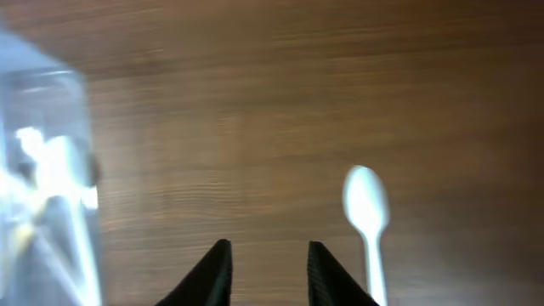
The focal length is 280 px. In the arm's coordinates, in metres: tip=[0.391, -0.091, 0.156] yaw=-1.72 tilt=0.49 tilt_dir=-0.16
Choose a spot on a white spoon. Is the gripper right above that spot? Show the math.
White spoon: at (365, 201)
Spot straight below the gripper: (268, 199)
Error right in the image ≈ 0.091 m
Error up in the image ≈ 0.000 m
Image right, in the arm's axes = (cos(yaw), sin(yaw)) = (cos(-1.72), sin(-1.72)) = (-0.149, -0.989)
Image up, in the arm's axes = (-sin(yaw), cos(yaw)) = (0.989, -0.149)
Move = error right * image right + error up * image up = 0.091 * (-0.149, -0.989) + 0.000 * (0.989, -0.149) = (-0.014, -0.090) m
New position = tip + move = (0.391, -0.091) + (-0.014, -0.090) = (0.377, -0.181) m
Distance to move = sqrt((-0.014)^2 + (-0.090)^2) = 0.091 m
Lined up (within 0.02 m)? 0.091 >= 0.02, so no
